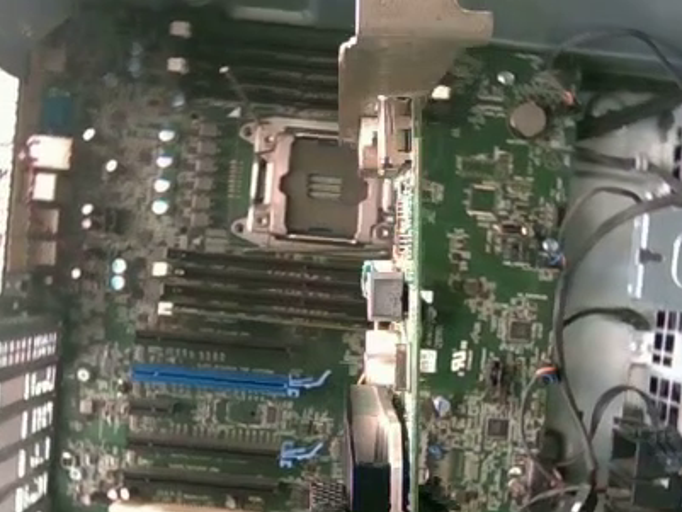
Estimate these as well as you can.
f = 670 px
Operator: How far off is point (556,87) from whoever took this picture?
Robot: 39.5 cm
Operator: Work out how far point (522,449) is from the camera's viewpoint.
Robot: 38.7 cm
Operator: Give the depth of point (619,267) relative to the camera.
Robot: 40.4 cm
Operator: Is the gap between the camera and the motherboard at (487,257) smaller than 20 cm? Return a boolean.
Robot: false
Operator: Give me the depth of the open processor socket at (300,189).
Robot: 39.0 cm
